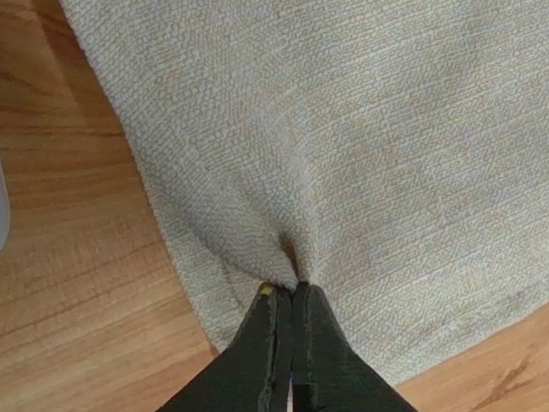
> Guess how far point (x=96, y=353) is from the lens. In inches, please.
6.7 inches
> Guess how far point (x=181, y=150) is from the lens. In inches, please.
5.9 inches
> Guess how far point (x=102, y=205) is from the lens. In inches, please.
6.1 inches
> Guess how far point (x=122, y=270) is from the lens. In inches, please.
6.4 inches
